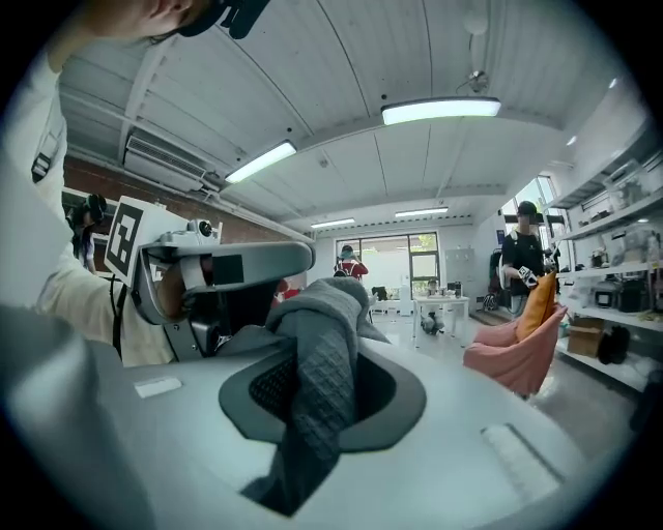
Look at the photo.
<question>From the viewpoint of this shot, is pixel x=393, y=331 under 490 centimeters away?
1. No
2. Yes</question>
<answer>2</answer>
